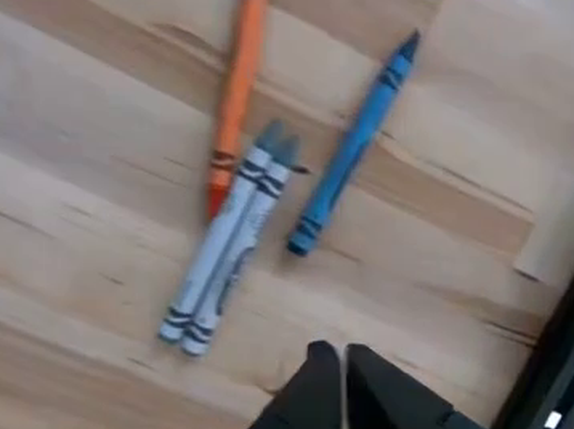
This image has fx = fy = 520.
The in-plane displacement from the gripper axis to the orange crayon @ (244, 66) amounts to 1.2 inches to the left and 2.4 inches up.
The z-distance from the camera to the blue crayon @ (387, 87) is 7.4 inches.
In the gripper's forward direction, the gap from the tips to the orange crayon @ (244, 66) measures 3.9 inches.
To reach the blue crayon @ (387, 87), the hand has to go right.
